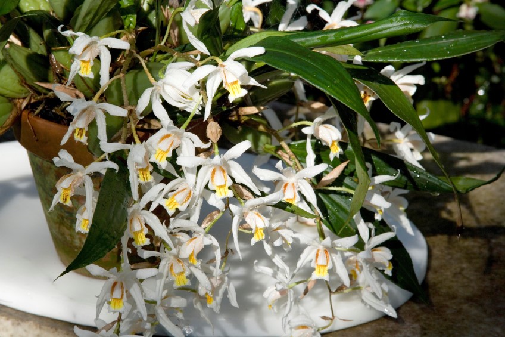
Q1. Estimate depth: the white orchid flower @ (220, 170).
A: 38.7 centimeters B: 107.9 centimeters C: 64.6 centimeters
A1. C

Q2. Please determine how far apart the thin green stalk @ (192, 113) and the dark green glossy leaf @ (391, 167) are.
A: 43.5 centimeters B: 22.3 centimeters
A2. B

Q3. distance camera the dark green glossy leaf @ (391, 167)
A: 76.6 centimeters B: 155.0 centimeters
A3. A

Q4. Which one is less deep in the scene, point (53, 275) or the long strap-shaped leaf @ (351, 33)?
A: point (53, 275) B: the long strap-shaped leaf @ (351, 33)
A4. B

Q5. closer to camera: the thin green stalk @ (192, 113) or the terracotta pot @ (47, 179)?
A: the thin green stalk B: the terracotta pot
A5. A

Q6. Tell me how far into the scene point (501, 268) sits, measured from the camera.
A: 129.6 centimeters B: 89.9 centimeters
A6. B

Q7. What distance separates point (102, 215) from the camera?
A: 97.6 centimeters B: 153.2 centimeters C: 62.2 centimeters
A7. C

